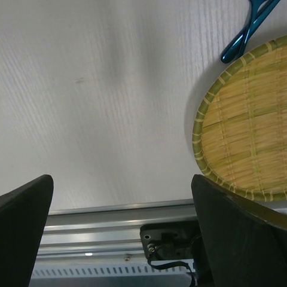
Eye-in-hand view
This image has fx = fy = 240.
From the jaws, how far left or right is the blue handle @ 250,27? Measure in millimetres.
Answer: right by 109 mm
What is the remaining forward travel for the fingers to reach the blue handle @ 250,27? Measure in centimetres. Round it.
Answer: approximately 12 cm
